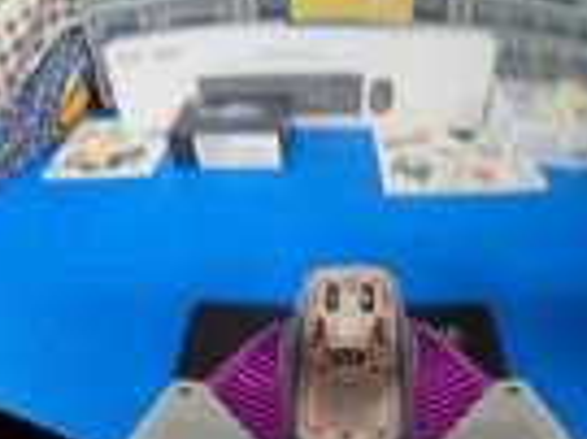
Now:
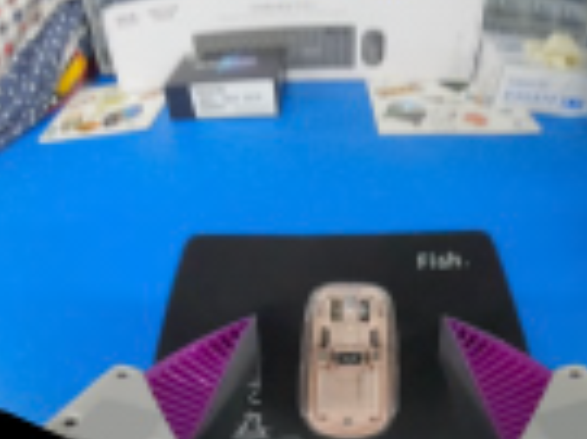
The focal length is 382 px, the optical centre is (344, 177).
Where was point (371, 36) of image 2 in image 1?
[380, 85]
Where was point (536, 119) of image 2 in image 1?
[544, 173]
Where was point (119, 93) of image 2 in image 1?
[123, 130]
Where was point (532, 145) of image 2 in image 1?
[538, 201]
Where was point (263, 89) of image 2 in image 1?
[267, 142]
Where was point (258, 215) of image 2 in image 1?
[263, 280]
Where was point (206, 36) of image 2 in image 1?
[210, 80]
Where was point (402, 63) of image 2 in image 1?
[410, 111]
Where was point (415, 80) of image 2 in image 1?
[423, 128]
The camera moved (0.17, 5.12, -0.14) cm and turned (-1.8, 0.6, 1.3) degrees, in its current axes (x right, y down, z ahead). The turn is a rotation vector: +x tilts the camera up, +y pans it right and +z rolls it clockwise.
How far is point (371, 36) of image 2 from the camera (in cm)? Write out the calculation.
In image 1: (380, 85)
Lens distortion: too large to triangulate
Depth ≈ 48.6 cm
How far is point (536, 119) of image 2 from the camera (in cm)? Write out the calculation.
In image 1: (544, 173)
Lens distortion: too large to triangulate
Depth ≈ 46.1 cm
